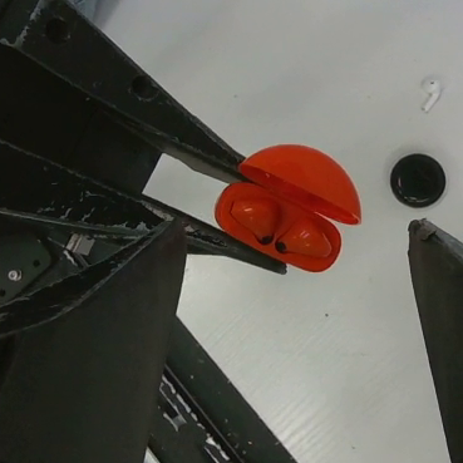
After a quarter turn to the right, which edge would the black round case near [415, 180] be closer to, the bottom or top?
bottom
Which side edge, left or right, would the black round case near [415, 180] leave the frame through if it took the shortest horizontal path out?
right
